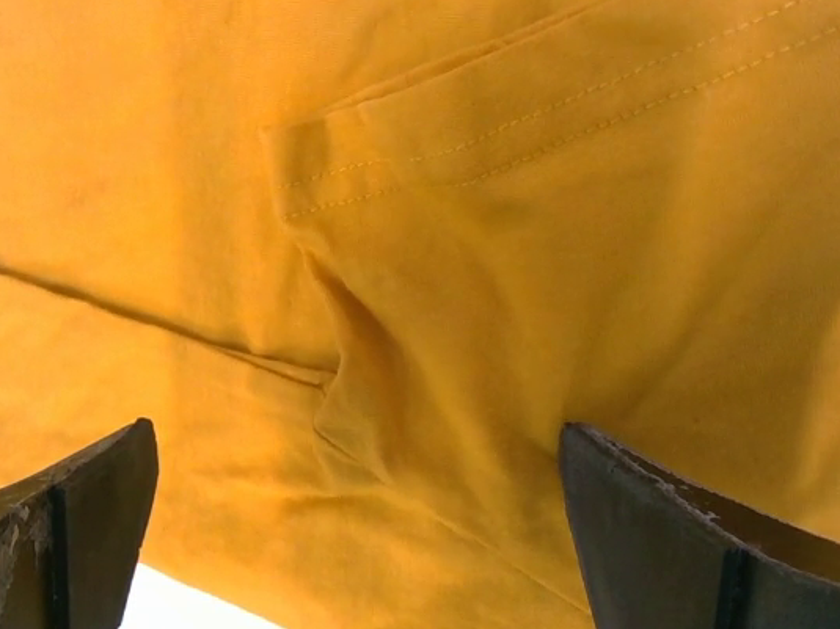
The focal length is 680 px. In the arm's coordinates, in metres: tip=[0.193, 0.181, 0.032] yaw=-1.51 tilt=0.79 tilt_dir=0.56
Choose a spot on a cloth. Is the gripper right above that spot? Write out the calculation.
Cloth: at (363, 215)
Going straight down, the gripper lands at: (383, 418)
Offset right in the picture ≈ -0.006 m
Offset up in the picture ≈ 0.047 m
Picture right, in the arm's axes = (cos(yaw), sin(yaw)) = (cos(-1.51), sin(-1.51)) = (0.061, -0.998)
Picture up, in the arm's axes = (-sin(yaw), cos(yaw)) = (0.998, 0.061)
Move = offset right × picture right + offset up × picture up = -0.006 × (0.061, -0.998) + 0.047 × (0.998, 0.061) = (0.047, 0.009) m
Target = tip + move = (0.193, 0.181) + (0.047, 0.009) = (0.240, 0.190) m
Distance to move = √(0.047² + 0.009²) = 0.048 m
Lined up (within 0.02 m)? 0.048 ≥ 0.02, so no
